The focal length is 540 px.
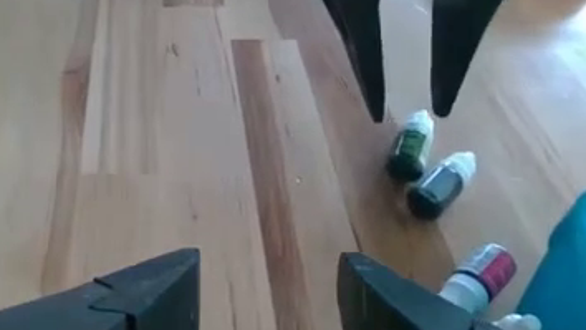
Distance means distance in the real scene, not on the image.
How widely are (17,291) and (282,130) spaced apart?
0.158m

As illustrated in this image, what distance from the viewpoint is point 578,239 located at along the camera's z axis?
7.83 inches

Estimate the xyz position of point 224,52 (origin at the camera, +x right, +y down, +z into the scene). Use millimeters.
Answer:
(-45, -72, 342)

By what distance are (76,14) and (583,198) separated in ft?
1.013

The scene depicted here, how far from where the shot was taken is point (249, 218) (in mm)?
257

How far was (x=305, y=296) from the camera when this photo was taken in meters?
0.233

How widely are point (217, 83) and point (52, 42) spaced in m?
0.111

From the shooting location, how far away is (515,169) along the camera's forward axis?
0.306 metres

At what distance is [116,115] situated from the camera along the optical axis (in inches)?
11.42

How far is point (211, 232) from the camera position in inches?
9.73

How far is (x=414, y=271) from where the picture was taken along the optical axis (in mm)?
251

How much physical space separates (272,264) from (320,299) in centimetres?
2.6

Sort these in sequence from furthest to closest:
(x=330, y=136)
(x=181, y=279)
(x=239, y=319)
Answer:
1. (x=330, y=136)
2. (x=239, y=319)
3. (x=181, y=279)

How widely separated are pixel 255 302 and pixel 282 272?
1.9cm

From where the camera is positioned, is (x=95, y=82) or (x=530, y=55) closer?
(x=95, y=82)

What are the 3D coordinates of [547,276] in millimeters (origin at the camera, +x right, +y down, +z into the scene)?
(96, 43, 217)

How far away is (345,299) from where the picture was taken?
0.100 m

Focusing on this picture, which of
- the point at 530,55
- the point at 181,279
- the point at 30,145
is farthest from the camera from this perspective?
the point at 530,55

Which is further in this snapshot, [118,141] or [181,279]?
[118,141]

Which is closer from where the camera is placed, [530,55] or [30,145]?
[30,145]

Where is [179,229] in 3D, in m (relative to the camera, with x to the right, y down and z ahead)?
(-0.053, 0.030, 0.246)

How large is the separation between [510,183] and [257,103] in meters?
0.143

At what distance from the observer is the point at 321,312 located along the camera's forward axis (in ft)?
0.753
